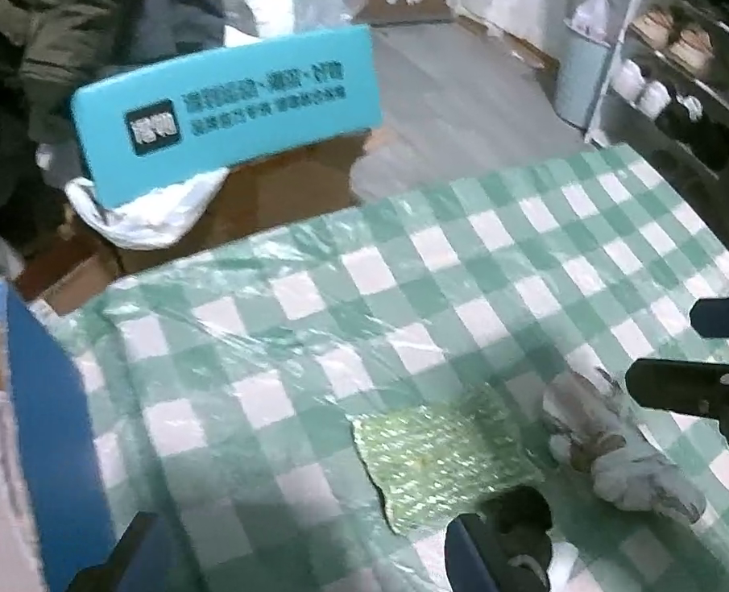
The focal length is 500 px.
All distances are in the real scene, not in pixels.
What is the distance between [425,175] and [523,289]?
71.9cm

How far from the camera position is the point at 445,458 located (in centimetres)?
28.1

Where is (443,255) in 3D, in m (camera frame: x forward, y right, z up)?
(0.393, 0.063, 0.033)

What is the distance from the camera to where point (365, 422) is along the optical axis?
29.4cm

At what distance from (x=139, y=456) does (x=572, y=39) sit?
1.398m

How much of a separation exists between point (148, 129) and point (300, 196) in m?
0.240

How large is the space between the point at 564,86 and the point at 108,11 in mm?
1246

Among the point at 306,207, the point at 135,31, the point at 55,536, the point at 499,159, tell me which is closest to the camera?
the point at 55,536

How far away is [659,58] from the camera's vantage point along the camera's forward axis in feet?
3.084

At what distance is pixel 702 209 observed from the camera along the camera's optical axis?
1032mm

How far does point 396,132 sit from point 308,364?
3.157 ft

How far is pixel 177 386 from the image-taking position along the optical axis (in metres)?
0.288

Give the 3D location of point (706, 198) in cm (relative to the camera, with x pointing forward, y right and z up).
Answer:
(102.0, 86.6, 28.9)

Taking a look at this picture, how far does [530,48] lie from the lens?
5.161ft

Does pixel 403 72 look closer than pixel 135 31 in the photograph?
No

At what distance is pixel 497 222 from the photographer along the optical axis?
42.0cm

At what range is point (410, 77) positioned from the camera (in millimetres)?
1370

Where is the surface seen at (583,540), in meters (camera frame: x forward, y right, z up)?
(0.261, 0.143, -0.144)

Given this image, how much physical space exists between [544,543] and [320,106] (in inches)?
19.43

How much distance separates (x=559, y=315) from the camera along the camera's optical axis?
14.92 inches

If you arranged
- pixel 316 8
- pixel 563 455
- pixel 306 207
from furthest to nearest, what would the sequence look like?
1. pixel 306 207
2. pixel 316 8
3. pixel 563 455

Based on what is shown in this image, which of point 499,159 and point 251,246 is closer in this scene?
point 251,246

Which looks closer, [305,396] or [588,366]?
[305,396]
